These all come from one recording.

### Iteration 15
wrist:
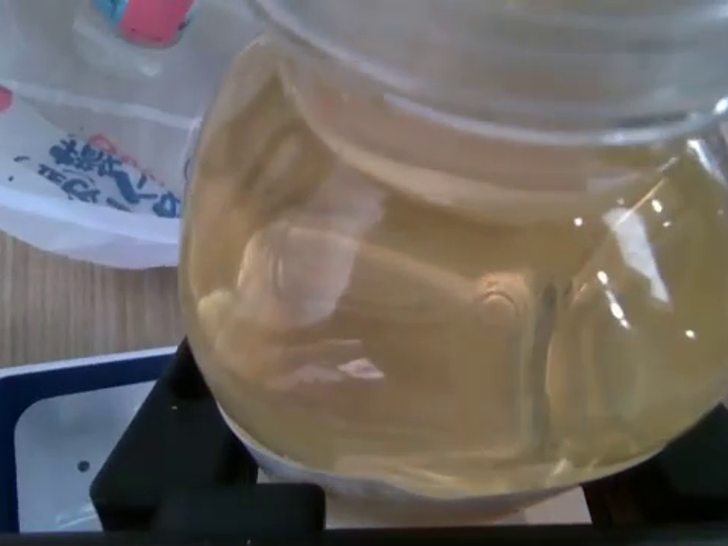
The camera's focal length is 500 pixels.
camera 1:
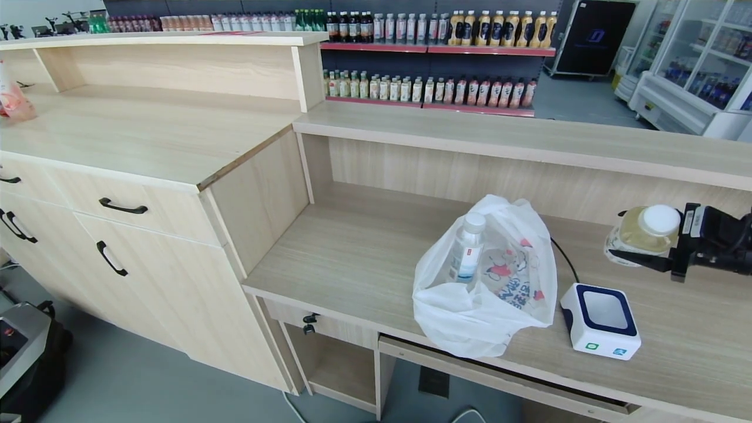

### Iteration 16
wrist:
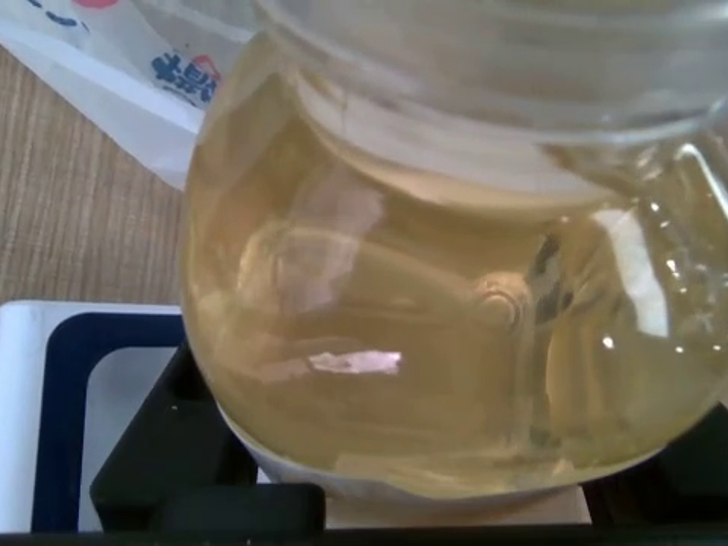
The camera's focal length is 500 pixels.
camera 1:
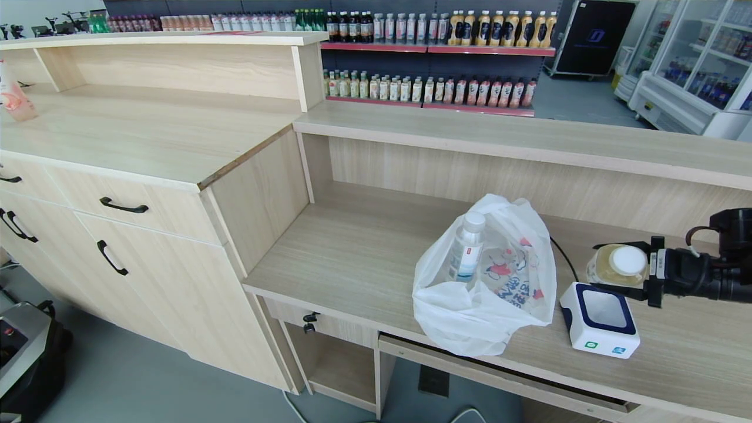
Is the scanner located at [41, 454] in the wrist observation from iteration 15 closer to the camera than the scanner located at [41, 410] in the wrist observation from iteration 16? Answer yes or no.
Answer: No.
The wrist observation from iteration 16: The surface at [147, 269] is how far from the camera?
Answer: 21.6 centimeters.
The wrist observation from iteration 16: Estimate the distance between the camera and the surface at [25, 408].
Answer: 13.2 centimeters.
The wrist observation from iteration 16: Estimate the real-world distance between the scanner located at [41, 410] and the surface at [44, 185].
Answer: 10.7 centimeters.
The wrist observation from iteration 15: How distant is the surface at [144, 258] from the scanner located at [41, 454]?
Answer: 9.2 centimeters.
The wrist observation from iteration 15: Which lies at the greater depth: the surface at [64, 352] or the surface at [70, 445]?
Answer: The surface at [64, 352].
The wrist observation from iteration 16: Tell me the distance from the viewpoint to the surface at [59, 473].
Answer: 12.9 centimeters.
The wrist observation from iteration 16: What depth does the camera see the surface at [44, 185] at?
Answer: 19.8 centimeters.
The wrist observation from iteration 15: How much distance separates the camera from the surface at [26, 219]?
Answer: 19.1 centimeters.
